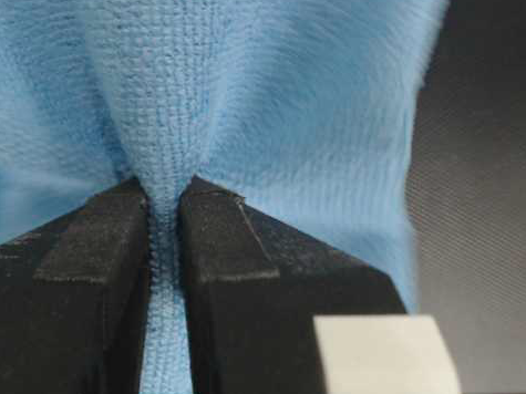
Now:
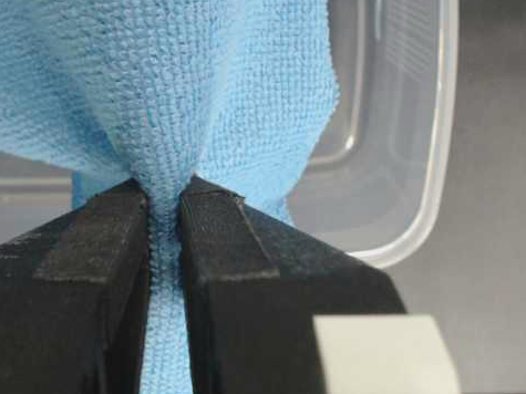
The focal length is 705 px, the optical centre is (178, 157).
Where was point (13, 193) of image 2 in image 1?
out of view
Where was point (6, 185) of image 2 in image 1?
out of view
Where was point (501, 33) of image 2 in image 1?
out of view
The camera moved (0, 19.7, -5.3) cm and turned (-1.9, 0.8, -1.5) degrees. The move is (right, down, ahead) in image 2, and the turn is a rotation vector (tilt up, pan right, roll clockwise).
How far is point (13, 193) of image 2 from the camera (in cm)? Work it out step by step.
Match in image 1: out of view, so can't triangulate
Depth ≈ 27.9 cm
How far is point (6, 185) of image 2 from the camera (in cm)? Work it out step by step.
Match in image 1: out of view, so can't triangulate
Depth ≈ 27.9 cm
